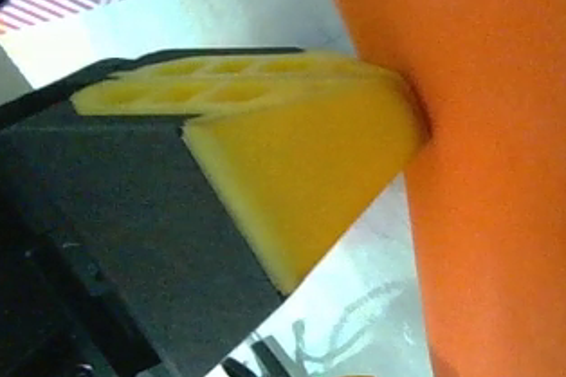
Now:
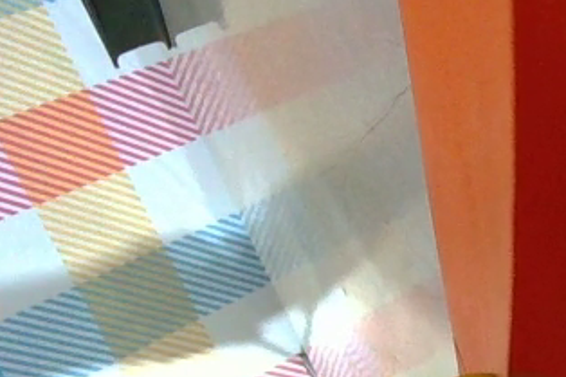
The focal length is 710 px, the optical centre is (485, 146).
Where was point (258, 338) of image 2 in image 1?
hidden
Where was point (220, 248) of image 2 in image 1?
hidden
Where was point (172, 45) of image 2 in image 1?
out of view
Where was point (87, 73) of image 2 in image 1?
out of view
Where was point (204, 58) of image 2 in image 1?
out of view
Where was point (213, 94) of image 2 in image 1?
out of view
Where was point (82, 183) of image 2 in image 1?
out of view
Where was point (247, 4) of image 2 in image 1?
out of view
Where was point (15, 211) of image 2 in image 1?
out of view
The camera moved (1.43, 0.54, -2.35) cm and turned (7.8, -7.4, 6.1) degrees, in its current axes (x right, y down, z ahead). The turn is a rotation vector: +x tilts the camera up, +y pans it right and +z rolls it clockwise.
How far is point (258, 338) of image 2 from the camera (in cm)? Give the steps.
In image 1: hidden, so can't triangulate
Depth ~ 76.8 cm
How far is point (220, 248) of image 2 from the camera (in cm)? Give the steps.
In image 1: hidden, so can't triangulate
Depth ~ 74.9 cm
